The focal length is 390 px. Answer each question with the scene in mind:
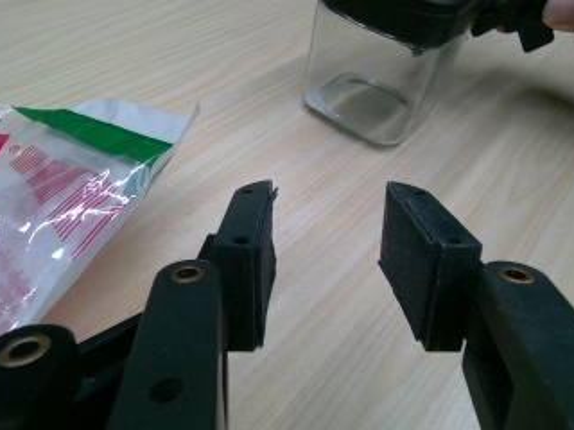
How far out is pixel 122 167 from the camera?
0.13 meters

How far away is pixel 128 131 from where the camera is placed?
14.0 cm

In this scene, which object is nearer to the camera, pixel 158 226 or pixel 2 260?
pixel 2 260

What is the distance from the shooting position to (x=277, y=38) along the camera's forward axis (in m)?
0.30

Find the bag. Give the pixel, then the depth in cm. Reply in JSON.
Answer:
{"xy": [20, 205], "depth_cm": 12.3}

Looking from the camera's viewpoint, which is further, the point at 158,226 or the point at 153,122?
the point at 158,226

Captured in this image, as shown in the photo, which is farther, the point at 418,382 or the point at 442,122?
the point at 442,122

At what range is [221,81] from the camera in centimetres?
25.9

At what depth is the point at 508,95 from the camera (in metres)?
0.29

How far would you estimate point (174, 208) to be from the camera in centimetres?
18.9

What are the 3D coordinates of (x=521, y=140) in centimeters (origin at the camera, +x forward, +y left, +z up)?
(25.7, -15.9, 5.1)

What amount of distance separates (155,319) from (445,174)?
0.669ft

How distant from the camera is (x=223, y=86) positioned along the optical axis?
0.26 metres

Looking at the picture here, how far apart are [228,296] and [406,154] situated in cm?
18.5

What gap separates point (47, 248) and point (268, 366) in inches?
3.33

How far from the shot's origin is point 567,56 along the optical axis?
0.35 metres

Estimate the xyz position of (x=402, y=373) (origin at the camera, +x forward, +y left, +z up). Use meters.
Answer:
(0.150, -0.045, -0.062)

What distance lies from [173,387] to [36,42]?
294mm
